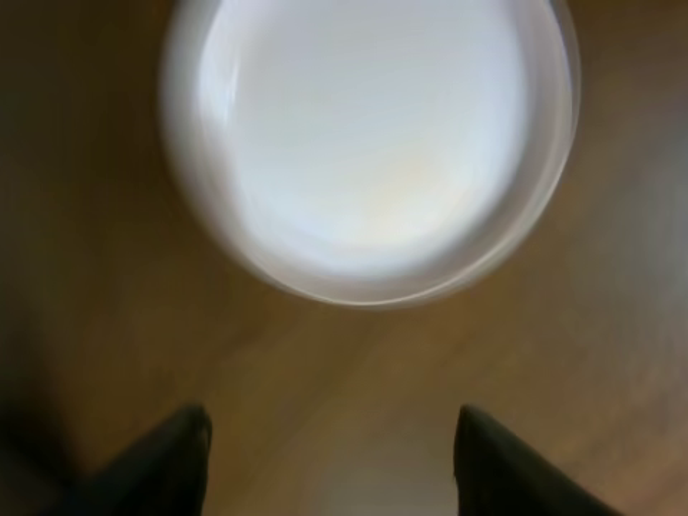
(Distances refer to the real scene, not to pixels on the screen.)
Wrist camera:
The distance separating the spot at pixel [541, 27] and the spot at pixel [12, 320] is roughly 36.2 centimeters.
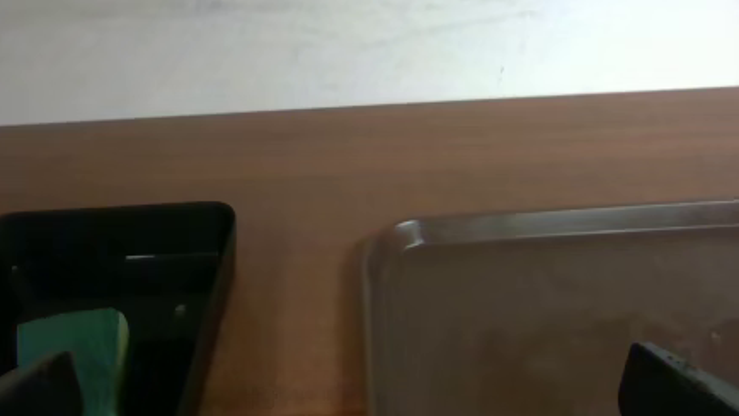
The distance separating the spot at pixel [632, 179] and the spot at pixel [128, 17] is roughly 50.6 centimeters.
